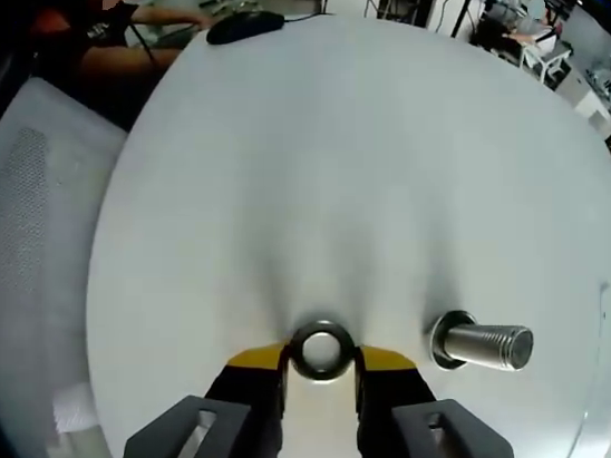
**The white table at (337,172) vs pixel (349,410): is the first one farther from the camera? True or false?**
True

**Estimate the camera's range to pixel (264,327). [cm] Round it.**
12

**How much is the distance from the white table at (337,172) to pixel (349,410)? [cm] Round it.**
15

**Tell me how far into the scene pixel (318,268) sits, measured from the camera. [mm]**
132

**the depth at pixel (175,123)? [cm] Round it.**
18

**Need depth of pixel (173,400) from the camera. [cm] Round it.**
11

